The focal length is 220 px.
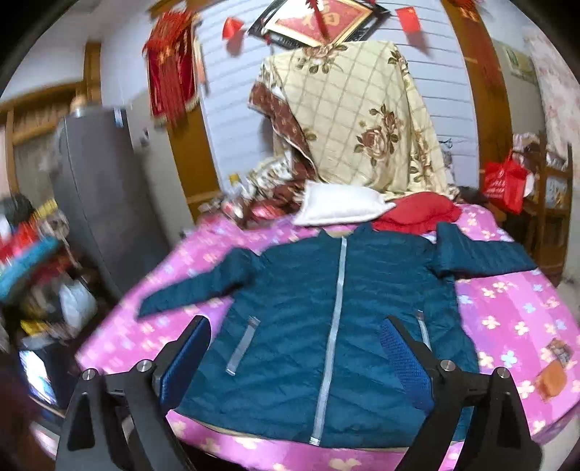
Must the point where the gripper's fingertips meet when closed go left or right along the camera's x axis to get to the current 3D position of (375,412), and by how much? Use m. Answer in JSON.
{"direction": "right", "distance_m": 0.117}

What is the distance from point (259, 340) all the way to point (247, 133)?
4.271ft

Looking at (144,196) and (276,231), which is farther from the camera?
(144,196)

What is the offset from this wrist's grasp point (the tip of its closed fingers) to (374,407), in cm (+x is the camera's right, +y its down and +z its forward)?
(11.7, 17.8, 12.4)

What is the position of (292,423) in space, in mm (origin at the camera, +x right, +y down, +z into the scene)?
(1, 243, 262)

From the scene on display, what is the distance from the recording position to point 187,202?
62.40 inches

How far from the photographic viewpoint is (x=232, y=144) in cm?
132.2

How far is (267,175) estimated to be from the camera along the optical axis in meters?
1.196

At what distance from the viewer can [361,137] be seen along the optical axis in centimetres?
102.1

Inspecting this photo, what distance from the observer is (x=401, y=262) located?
1.851ft

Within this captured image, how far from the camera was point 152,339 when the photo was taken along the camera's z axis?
505mm

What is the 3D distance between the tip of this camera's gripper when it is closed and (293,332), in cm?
31.9

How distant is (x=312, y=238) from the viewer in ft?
2.548

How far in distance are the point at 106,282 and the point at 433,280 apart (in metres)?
1.629

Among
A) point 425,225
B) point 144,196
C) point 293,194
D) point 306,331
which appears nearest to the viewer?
point 306,331

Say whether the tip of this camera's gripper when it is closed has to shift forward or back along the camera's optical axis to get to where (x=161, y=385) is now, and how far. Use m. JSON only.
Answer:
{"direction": "back", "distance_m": 0.070}

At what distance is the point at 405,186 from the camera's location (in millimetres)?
1068

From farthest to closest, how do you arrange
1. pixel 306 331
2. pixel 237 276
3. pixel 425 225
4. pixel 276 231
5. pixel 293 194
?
pixel 293 194 > pixel 276 231 > pixel 425 225 > pixel 237 276 > pixel 306 331

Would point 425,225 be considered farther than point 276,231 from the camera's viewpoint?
No

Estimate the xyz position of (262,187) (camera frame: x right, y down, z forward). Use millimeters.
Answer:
(-160, -383, 1182)

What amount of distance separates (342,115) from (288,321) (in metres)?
1.069

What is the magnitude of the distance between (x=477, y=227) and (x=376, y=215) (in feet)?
1.425

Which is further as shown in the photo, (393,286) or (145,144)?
(145,144)

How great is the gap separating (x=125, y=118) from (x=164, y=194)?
75.8cm

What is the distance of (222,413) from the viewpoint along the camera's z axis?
291mm

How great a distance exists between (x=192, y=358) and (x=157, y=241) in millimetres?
1843

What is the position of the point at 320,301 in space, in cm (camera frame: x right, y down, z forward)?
(6.6, 10.0, 49.9)
